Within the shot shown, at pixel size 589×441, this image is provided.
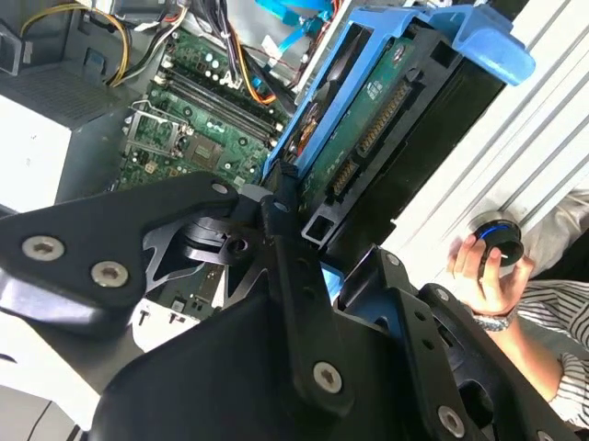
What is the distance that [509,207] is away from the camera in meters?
0.501

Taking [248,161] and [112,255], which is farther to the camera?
[248,161]

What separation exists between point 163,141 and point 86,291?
0.434 metres

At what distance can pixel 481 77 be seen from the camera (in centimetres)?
10.5

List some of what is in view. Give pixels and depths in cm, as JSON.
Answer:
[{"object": "disk", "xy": [374, 115], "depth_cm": 11.5}]

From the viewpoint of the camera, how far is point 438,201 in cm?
50.4

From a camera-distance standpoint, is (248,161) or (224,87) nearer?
(224,87)

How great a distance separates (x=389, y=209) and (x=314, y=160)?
0.129 feet

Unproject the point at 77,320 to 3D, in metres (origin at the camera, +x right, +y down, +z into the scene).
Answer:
(-0.037, 0.017, 0.062)

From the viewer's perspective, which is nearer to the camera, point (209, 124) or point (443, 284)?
point (209, 124)

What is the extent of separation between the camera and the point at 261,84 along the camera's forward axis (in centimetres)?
39.3

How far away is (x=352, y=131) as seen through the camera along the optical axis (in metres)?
0.126

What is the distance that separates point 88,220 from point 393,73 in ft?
0.316

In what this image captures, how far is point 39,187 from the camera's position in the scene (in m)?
0.346

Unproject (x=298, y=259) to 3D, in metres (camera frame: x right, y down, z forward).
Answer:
(0.001, 0.010, 0.090)

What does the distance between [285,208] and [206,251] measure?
2.9 cm

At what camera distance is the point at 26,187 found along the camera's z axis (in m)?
0.346

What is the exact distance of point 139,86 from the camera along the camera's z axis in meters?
0.441
